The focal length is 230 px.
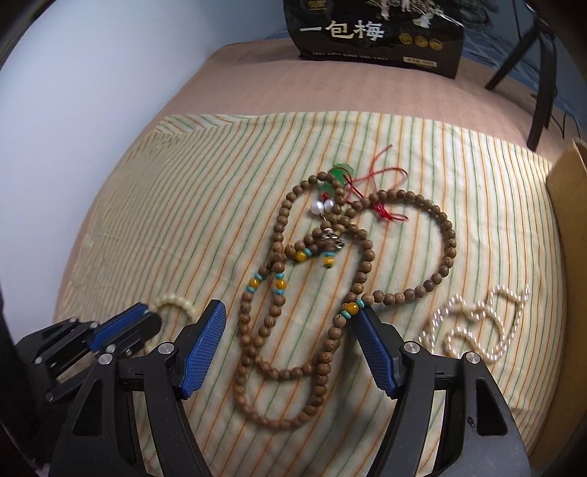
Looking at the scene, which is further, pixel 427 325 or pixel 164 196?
pixel 164 196

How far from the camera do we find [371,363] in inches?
3.12

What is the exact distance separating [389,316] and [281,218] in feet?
0.268

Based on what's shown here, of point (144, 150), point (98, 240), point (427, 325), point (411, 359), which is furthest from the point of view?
point (144, 150)

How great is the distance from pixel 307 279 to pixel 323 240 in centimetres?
2.3

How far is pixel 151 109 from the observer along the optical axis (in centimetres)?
27.3

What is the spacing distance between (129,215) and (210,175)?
9.8cm

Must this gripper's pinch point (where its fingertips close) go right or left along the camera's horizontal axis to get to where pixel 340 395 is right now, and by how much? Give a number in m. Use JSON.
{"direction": "right", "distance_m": 0.024}

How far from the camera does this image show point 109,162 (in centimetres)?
24.5

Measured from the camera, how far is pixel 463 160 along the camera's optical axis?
0.394ft

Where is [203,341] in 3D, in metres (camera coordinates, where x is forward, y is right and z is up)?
(0.082, -0.035, -0.040)

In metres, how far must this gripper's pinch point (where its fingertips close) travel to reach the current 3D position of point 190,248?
0.078

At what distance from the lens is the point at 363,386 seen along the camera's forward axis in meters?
0.090

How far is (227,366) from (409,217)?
134mm

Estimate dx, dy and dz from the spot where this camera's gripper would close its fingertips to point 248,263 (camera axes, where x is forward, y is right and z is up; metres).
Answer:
(0.002, -0.025, 0.025)

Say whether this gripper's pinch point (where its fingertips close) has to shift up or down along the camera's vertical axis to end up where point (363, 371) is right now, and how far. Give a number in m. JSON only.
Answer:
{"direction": "down", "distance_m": 0.026}

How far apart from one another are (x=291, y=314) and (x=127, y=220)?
181 millimetres

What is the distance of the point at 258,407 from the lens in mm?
98

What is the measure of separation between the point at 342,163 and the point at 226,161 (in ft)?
0.304

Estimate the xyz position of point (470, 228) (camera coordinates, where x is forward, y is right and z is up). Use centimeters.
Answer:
(10.3, 11.0, 0.9)

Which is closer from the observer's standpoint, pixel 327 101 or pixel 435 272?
pixel 435 272

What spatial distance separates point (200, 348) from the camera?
78mm

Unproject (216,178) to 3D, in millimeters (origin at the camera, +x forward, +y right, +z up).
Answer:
(165, -56, 51)

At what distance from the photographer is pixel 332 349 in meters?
0.097

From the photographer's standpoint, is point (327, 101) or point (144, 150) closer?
point (327, 101)

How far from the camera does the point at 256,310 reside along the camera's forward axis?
119mm

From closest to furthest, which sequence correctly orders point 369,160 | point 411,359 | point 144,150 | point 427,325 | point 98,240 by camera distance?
point 411,359 < point 427,325 < point 369,160 < point 98,240 < point 144,150
